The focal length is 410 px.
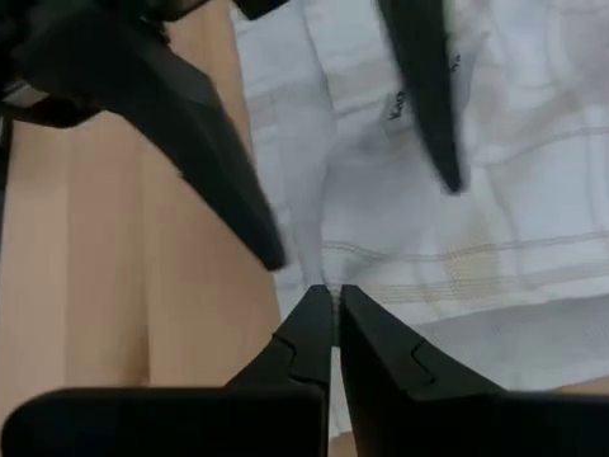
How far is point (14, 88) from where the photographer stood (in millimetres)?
119

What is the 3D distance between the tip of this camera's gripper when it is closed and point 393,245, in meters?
0.061

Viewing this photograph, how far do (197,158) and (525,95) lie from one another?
0.151m

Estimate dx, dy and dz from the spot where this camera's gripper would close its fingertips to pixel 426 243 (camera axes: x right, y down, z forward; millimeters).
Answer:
(39, -13, 55)

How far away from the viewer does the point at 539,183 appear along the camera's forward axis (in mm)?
167

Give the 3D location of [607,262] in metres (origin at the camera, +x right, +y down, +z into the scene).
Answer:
(0.114, 0.013, 0.155)

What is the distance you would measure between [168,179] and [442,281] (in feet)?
0.483

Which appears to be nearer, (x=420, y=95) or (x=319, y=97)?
(x=420, y=95)

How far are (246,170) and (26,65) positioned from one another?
0.197 feet

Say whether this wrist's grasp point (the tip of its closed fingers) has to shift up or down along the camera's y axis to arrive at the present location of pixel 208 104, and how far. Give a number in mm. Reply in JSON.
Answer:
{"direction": "up", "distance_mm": 53}

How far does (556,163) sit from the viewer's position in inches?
6.61

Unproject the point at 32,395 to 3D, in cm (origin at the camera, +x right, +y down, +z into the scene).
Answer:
(-13.3, 8.1, 19.7)

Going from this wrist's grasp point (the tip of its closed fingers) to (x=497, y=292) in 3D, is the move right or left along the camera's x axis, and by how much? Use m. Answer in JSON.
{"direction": "right", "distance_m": 0.065}

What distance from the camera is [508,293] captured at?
15.8cm

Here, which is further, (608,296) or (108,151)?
(108,151)

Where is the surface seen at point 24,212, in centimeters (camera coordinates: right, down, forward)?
(-16.2, -0.9, 23.5)

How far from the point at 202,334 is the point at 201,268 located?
0.031 meters

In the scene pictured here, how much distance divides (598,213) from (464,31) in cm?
10.4

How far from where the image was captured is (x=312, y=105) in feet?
0.701

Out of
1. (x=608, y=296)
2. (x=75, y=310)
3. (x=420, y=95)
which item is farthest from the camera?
(x=75, y=310)

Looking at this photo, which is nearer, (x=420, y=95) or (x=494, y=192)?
(x=420, y=95)

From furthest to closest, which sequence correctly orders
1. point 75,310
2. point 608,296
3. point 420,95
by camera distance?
point 75,310
point 608,296
point 420,95

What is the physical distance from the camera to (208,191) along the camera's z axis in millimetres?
110

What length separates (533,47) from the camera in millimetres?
191

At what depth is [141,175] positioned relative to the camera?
8.82 inches

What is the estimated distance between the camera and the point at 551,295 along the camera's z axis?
15.6 centimetres

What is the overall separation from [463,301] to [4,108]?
0.555ft
